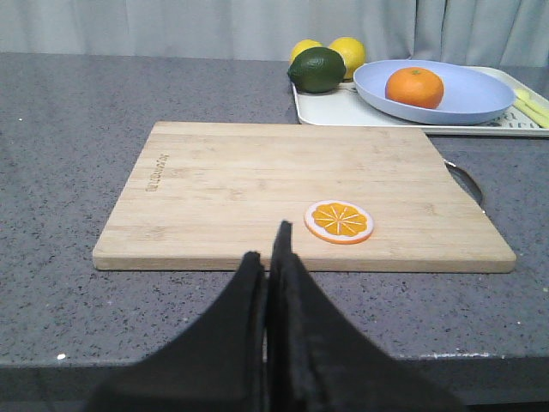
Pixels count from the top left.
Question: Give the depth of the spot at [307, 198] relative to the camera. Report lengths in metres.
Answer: Roughly 0.39 m from the viewpoint.

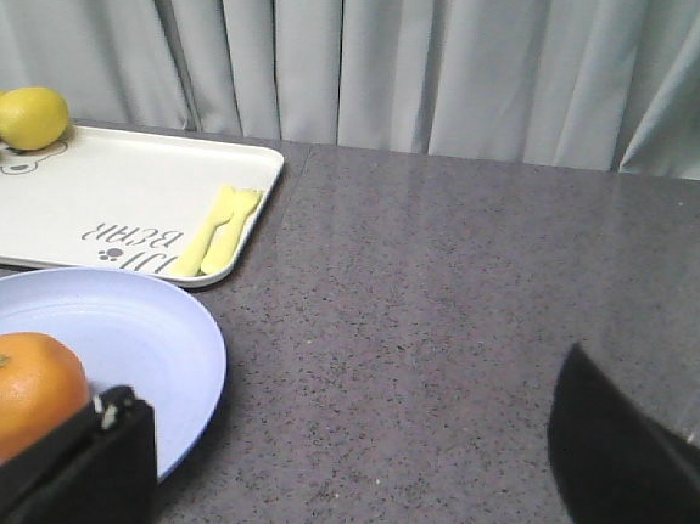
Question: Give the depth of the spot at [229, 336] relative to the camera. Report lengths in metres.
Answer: Roughly 0.44 m from the viewpoint.

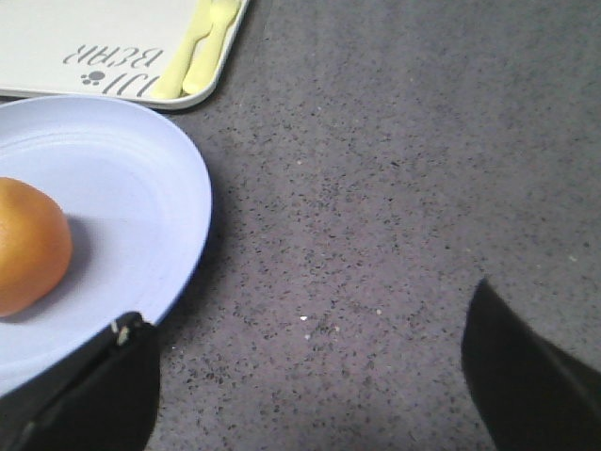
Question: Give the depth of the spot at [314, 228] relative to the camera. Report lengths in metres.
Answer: Roughly 0.29 m from the viewpoint.

